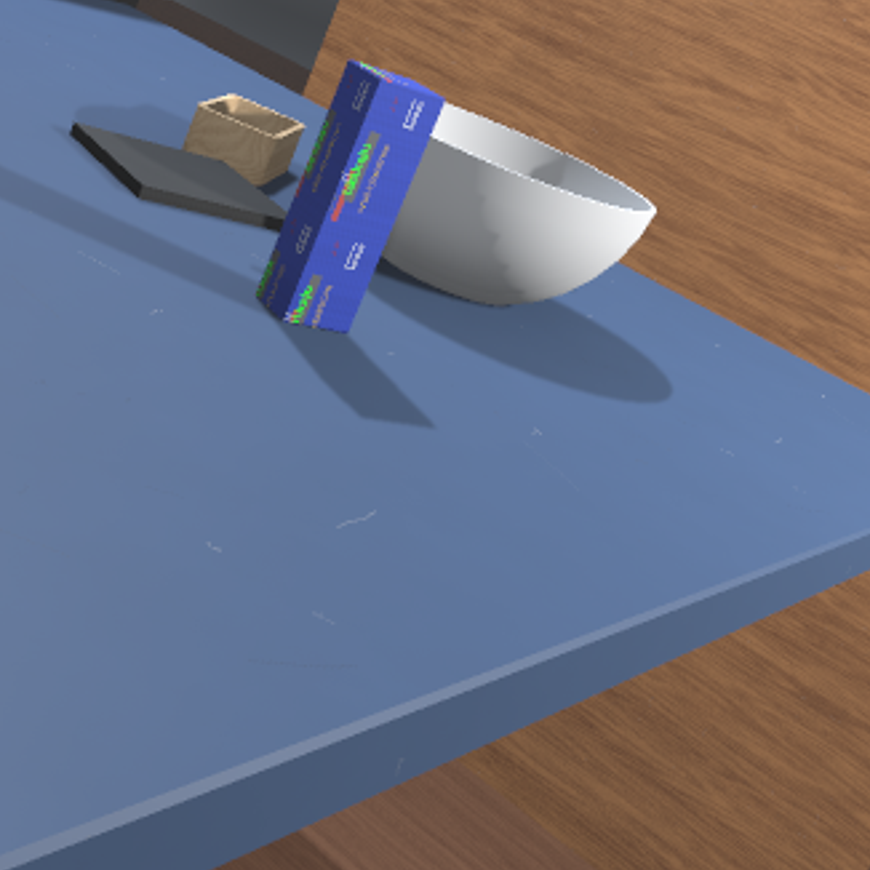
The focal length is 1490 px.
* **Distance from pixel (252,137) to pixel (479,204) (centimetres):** 18
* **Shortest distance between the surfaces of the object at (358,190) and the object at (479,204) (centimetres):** 9
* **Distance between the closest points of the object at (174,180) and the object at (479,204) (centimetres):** 3
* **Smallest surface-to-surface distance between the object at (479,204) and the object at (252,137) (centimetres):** 4
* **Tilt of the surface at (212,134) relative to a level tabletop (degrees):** 90
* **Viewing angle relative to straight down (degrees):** 72
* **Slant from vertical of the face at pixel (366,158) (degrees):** 0
